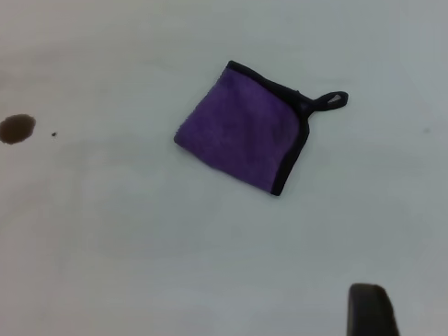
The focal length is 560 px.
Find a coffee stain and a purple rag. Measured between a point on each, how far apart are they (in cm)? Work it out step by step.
Coffee stain: pixel (16, 129), depth ≈ 55.5 cm
Purple rag: pixel (244, 127), depth ≈ 55.2 cm
Gap across the image ≈ 22.4 cm
Depth gap = 55.5 − 55.2 = 0.3 cm
Distance = √(gap across the image² + depth gap²) = √(22.4² + 0.3²) = 22.4 cm
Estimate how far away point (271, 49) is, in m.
0.62
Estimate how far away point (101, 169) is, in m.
0.53
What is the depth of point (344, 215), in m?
0.52
